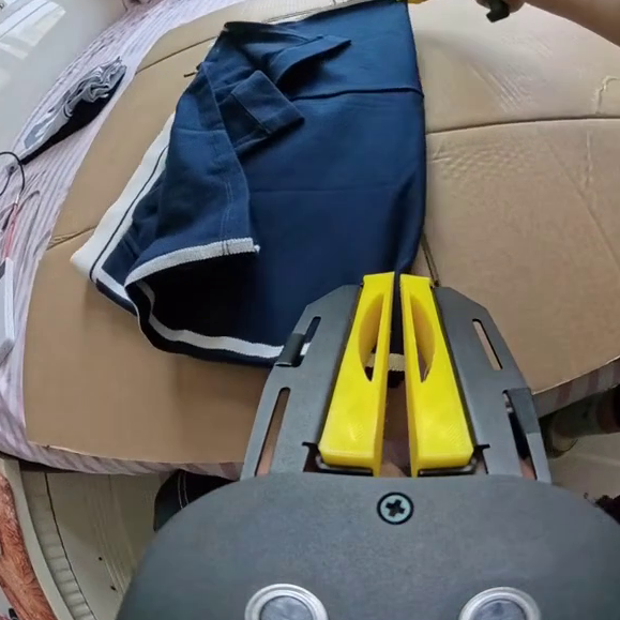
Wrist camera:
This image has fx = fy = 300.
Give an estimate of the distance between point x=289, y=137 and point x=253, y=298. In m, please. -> Around 0.278 m, point to point.
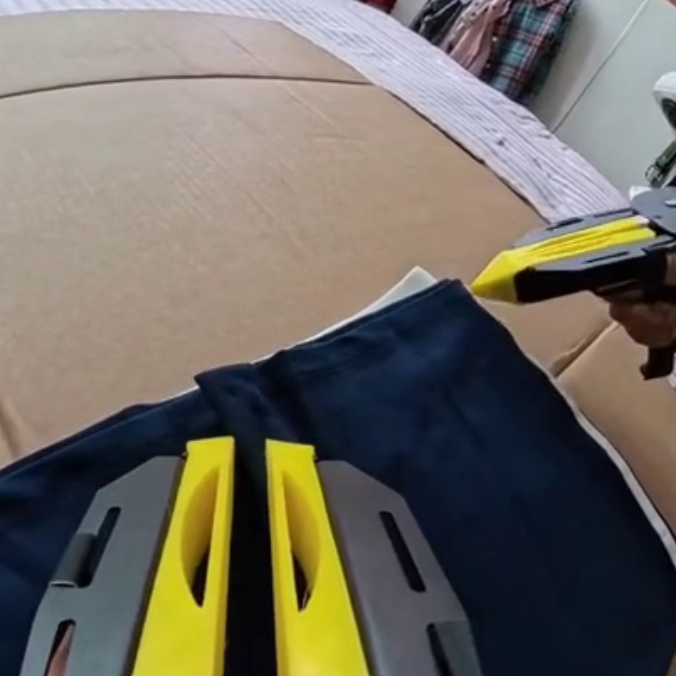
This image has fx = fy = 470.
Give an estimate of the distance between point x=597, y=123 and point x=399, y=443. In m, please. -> Around 3.437 m, point to point.
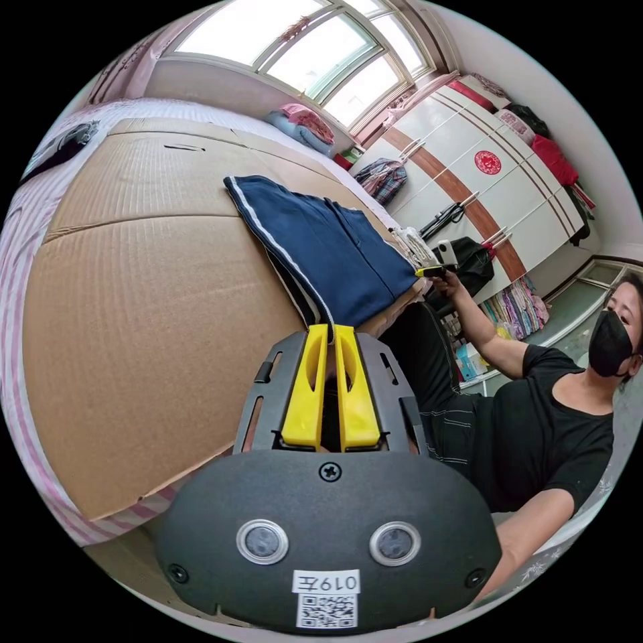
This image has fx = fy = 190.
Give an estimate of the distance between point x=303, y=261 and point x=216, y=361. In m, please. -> Around 0.306 m, point to point.
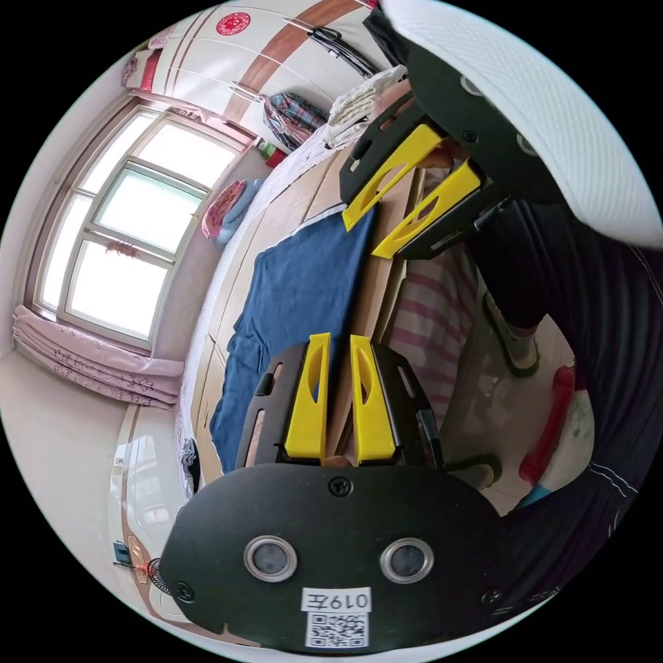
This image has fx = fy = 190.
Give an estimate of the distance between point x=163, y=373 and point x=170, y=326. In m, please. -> Around 0.886 m, point to point.
